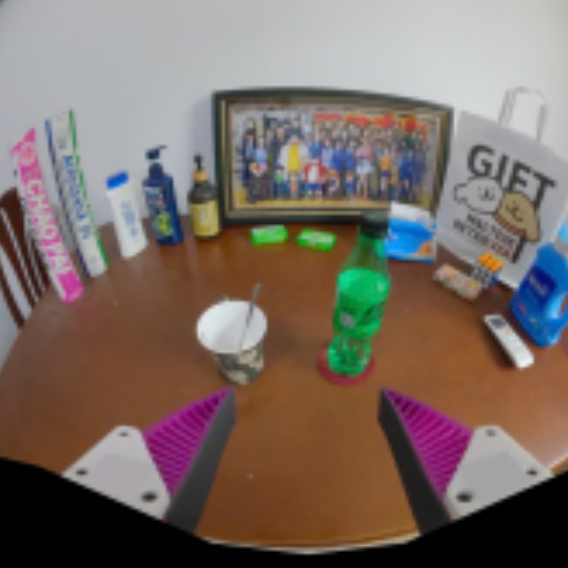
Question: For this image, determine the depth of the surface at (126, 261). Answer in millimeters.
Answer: 678 mm

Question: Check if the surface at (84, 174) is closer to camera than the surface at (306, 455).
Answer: no

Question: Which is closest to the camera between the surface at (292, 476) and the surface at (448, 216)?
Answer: the surface at (292, 476)

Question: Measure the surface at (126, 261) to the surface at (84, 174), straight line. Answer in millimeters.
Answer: 360 mm

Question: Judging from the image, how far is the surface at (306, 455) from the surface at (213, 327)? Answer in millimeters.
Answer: 216 mm

